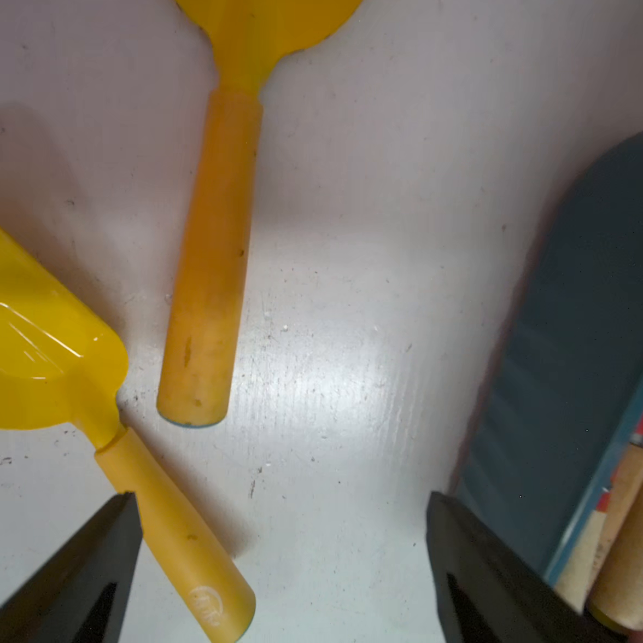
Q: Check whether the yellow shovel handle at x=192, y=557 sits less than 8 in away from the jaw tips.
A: Yes.
